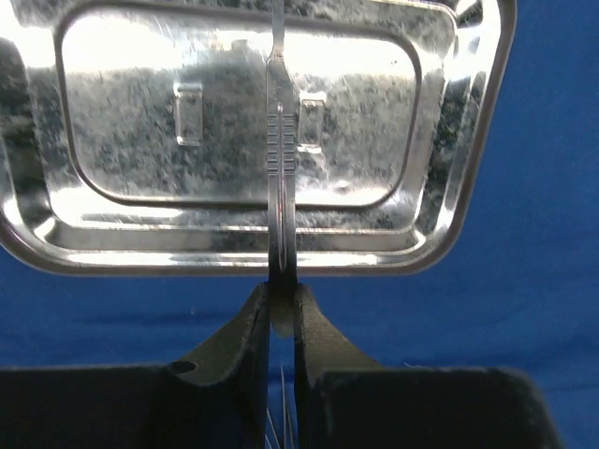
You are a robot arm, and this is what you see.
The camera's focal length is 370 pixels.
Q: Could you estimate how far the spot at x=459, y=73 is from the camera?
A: 18.7 centimeters.
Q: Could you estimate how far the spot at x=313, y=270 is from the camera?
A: 21.4 centimeters.
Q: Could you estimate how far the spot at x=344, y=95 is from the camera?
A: 18.4 centimeters.
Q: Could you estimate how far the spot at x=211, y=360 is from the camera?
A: 7.5 centimeters.
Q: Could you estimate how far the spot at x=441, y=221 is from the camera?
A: 21.7 centimeters.
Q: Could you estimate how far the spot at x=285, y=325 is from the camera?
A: 15.1 centimeters.
